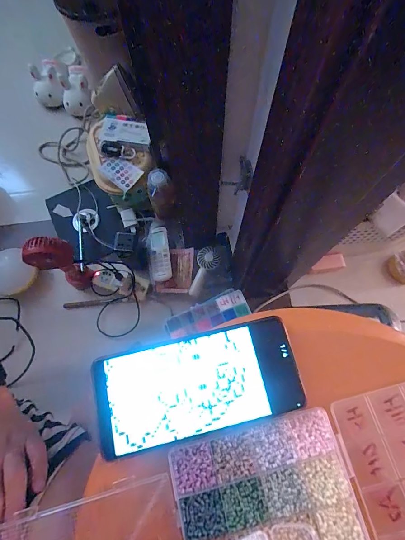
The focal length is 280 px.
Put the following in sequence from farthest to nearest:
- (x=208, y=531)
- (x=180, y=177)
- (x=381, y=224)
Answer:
(x=180, y=177), (x=381, y=224), (x=208, y=531)

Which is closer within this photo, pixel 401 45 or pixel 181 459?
pixel 181 459

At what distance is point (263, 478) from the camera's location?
21.6 cm

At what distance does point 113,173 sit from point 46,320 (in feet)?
1.267

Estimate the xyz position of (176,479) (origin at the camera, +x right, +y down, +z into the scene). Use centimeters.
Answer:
(-2.0, 15.9, 21.5)

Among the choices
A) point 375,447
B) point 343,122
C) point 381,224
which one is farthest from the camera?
point 381,224

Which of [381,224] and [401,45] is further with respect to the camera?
[381,224]

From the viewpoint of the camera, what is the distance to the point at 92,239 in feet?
2.377

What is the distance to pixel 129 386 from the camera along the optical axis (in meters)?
0.230

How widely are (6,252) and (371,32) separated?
76.6 cm

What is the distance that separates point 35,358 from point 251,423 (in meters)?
0.603

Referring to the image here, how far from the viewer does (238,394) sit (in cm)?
23.1

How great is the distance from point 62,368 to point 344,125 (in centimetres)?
72.4

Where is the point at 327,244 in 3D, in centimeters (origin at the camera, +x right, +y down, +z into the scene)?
(24.3, -4.9, 55.3)

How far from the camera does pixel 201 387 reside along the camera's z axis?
23.1cm

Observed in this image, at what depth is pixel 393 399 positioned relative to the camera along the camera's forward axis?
0.236 m

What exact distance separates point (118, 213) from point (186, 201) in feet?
0.699

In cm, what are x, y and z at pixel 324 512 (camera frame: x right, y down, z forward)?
(9.0, 17.9, 20.9)

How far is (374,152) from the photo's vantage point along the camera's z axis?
1.438ft

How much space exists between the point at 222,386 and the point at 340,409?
0.325 feet

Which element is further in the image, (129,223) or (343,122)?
(129,223)

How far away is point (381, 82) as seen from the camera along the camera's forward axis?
1.192 feet

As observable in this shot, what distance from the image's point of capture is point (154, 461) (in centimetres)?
22.0
